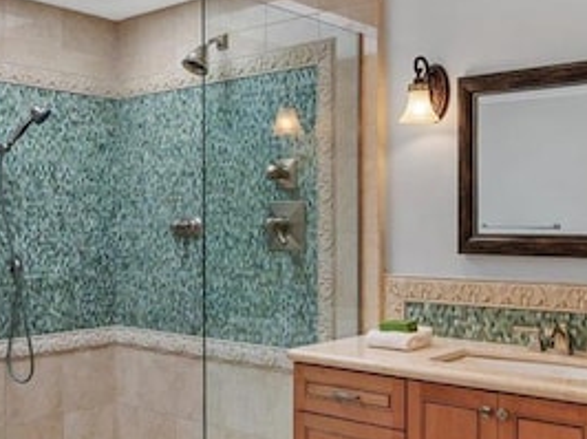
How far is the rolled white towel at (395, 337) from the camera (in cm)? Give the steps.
Edges: (364, 340), (433, 338)
Physical span ≈ 24.2 cm
Span in the image = √((433 - 364)² + (340 - 338)²) = 69 px
Focal length ≈ 830 px
Depth = focal length · physical span / span in the image = 830 · 24.2 / 69 = 291.1 cm
